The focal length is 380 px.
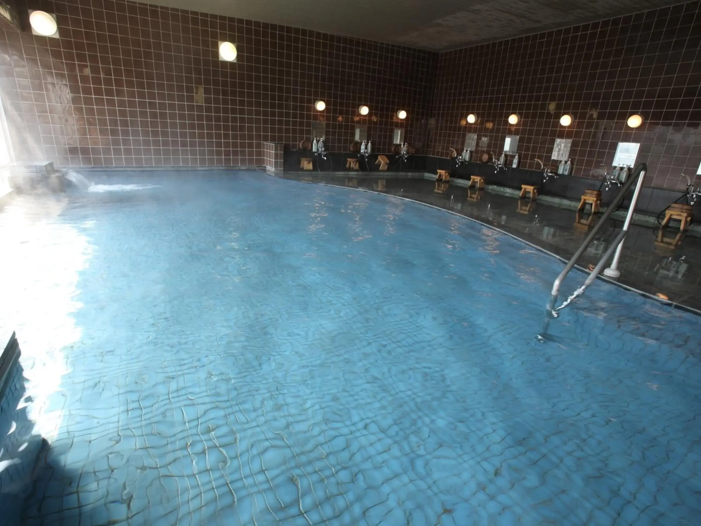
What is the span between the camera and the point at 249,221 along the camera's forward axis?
5.30m

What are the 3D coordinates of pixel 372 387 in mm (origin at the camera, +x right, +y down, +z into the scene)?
(130, 729, 2225)

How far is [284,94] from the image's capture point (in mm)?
9156

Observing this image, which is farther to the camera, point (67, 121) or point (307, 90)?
point (307, 90)

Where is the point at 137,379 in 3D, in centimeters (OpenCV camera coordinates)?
(-120, 66, 214)

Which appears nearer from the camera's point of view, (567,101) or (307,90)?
(567,101)

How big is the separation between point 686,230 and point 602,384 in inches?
204

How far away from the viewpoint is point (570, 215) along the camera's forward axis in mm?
6693

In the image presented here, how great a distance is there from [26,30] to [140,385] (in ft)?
26.9

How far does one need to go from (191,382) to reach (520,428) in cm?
180

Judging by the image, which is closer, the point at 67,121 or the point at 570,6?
the point at 570,6

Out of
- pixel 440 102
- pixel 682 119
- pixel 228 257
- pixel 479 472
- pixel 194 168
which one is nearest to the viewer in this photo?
pixel 479 472

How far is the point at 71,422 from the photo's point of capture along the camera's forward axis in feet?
5.98

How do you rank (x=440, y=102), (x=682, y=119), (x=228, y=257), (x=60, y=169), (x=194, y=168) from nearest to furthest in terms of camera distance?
(x=228, y=257), (x=682, y=119), (x=60, y=169), (x=194, y=168), (x=440, y=102)

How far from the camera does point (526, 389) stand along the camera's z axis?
2298 millimetres

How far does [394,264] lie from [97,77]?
292 inches

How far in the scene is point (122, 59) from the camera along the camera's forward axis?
7.55 m

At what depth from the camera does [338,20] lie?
7845 millimetres

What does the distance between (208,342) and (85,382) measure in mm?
689

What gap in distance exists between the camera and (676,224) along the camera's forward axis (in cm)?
610

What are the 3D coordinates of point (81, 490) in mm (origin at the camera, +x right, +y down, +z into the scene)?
(-1067, 900, 1502)

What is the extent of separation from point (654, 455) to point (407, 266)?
2.52m

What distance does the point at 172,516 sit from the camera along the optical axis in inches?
56.4
